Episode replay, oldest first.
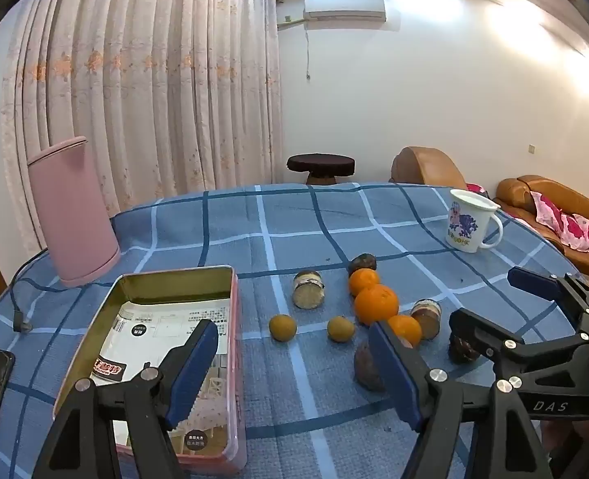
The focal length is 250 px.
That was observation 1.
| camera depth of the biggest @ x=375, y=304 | 23 cm |
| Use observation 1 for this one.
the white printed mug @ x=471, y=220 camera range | 36 cm |
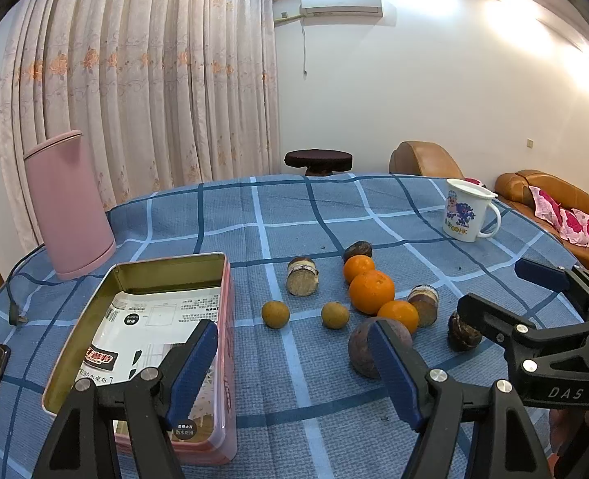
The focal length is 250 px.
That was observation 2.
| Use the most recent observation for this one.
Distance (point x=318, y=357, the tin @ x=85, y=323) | 23 cm |
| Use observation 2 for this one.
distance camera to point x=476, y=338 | 17 cm |
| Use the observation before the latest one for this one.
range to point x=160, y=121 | 111 cm |
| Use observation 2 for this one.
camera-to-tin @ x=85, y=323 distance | 17 cm |
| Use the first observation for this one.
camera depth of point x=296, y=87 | 233 cm |
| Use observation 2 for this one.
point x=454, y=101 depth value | 193 cm |
